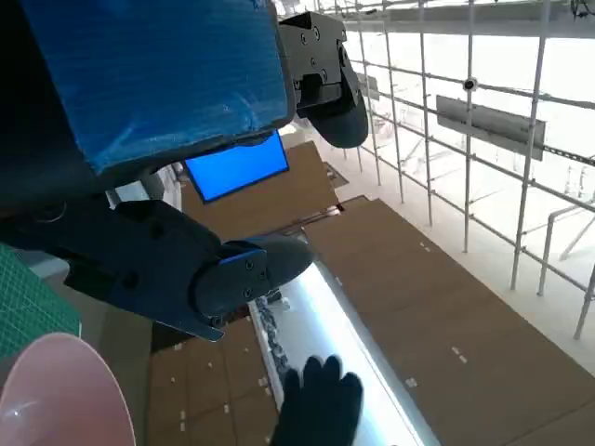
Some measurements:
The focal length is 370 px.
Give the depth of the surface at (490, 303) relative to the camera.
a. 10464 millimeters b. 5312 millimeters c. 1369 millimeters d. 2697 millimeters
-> d
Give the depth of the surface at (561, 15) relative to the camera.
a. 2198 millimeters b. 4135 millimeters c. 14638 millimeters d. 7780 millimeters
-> a
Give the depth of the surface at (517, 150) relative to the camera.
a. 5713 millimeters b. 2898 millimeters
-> b
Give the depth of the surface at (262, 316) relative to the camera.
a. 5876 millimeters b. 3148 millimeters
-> b
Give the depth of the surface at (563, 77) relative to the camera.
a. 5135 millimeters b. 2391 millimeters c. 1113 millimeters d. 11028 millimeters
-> b
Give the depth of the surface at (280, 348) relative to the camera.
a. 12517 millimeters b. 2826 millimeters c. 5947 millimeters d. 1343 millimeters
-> b
